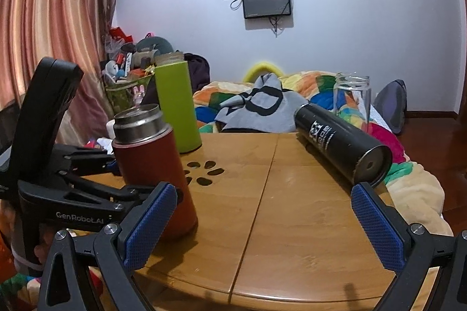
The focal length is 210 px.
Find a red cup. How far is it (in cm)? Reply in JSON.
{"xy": [152, 168], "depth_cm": 14.9}
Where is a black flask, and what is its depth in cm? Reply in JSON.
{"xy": [340, 148], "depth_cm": 24.6}
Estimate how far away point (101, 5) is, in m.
1.454
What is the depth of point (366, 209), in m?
0.088
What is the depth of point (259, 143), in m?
0.389
